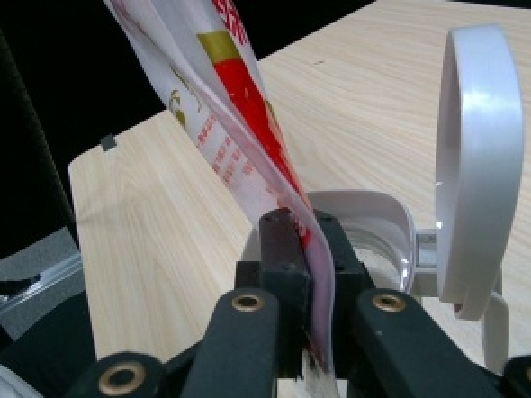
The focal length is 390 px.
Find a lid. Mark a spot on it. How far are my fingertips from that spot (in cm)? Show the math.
Where the fingertips would meet: pixel (291, 238), depth ≈ 11.2 cm
Lid: pixel (479, 146), depth ≈ 8.6 cm
Ahead = object depth - fingertip depth = 8.6 - 11.2 = -2.6 cm
Right of the fingertips ≈ 3.9 cm
Down from the fingertips ≈ -2.2 cm
Straight-line distance = √(ahead² + right² + down²) = √((-2.6)² + 3.9² + (-2.2)²) = 5.2 cm
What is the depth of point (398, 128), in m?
0.384
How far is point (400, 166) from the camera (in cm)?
34.4
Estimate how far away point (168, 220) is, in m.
0.394
